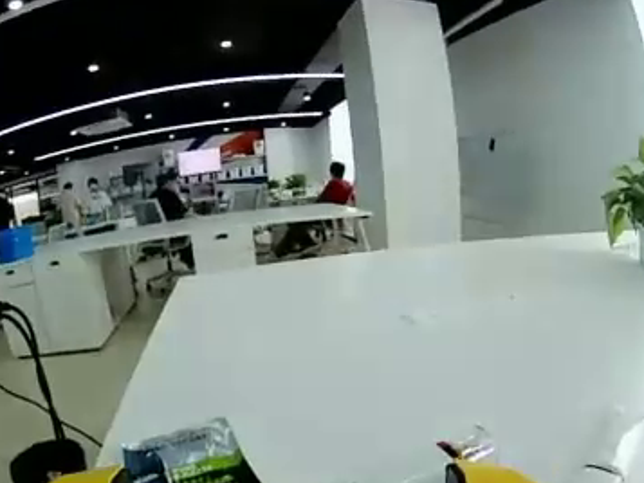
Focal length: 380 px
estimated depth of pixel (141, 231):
275 cm.
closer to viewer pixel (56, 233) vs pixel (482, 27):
Pixel (482, 27).
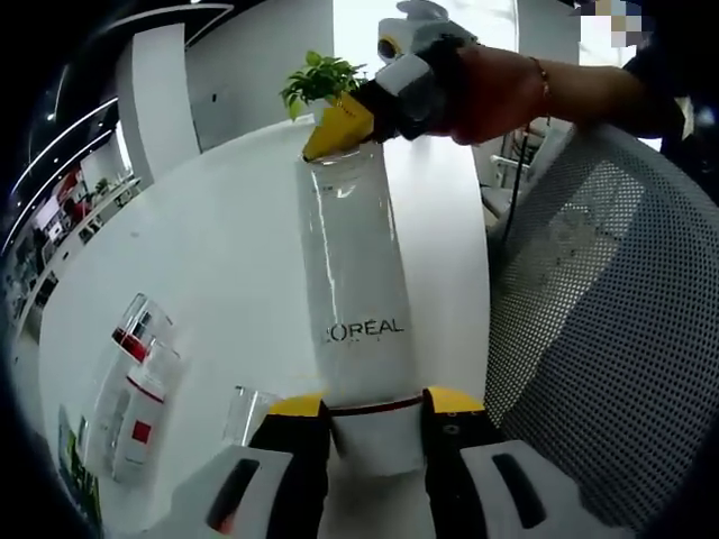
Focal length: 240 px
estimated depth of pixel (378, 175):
12 cm.
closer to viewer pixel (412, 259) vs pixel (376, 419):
Pixel (376, 419).
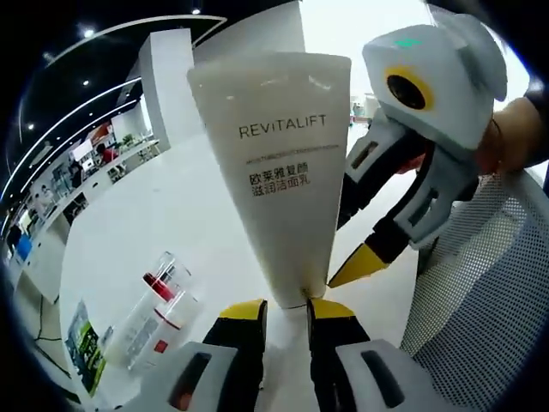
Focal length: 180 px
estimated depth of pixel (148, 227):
29 cm.
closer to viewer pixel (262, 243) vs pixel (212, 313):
Pixel (262, 243).
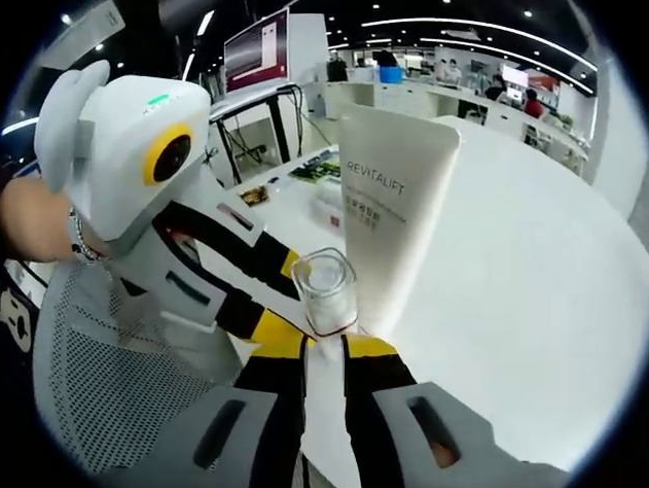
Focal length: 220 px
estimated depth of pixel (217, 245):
13 cm.
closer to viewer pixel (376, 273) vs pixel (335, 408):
Pixel (376, 273).
